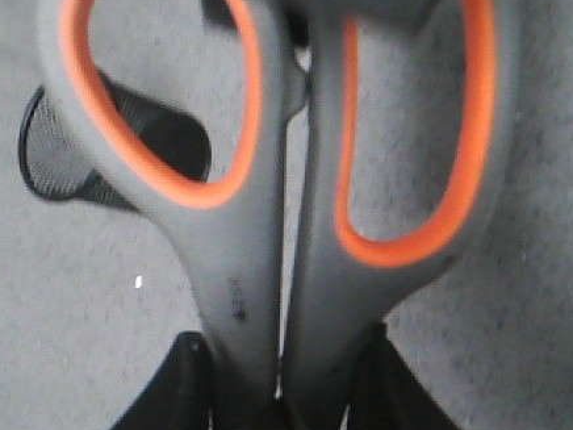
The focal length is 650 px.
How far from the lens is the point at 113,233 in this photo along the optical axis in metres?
0.504

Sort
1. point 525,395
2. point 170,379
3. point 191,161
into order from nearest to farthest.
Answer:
point 170,379 < point 525,395 < point 191,161

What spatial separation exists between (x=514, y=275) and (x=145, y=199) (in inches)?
11.12

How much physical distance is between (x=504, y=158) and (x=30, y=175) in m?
0.375

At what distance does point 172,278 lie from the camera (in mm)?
466

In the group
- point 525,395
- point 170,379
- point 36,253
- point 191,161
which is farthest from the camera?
point 36,253

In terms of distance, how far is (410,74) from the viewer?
1.293 ft

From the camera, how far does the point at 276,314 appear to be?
107 millimetres

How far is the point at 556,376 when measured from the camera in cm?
32.6

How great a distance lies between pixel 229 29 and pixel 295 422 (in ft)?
0.224

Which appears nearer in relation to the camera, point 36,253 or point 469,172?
point 469,172

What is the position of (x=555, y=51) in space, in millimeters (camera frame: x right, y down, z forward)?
(145, -88, 350)

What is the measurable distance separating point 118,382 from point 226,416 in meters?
0.389

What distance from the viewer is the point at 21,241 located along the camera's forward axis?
0.558m

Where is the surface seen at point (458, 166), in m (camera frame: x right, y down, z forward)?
(0.028, -0.008, 0.105)

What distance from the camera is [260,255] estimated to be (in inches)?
4.02

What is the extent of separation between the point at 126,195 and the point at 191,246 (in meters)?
0.014

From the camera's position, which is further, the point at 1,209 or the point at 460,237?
the point at 1,209

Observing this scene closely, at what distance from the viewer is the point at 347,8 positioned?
3.29 inches

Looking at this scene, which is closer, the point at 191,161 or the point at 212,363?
the point at 212,363

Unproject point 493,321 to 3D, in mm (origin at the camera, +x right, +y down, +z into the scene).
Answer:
(109, 56, 345)

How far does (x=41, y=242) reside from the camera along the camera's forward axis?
54.5 centimetres
